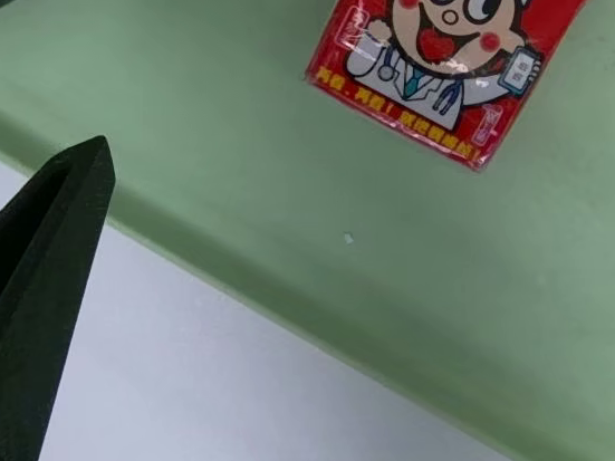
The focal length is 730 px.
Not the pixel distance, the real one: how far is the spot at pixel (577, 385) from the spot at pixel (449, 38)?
~113 mm
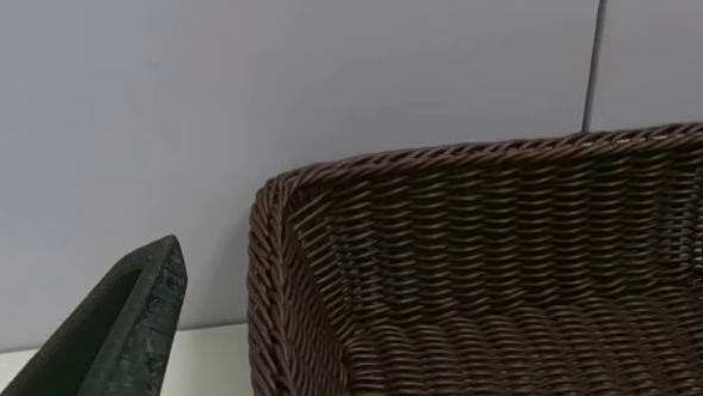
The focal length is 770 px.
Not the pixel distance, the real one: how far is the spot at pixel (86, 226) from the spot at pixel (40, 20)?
~113 mm
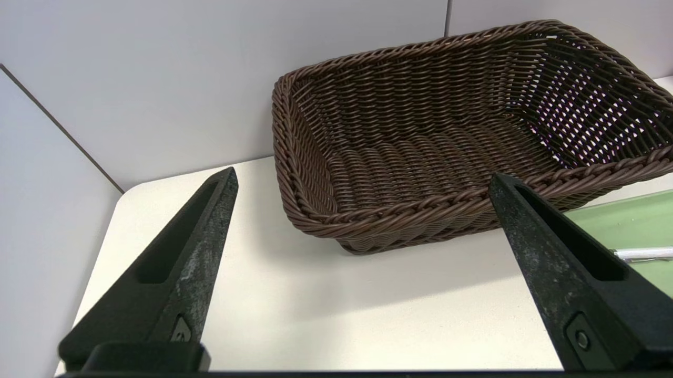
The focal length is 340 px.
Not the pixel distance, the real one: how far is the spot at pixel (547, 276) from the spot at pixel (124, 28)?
~357 mm
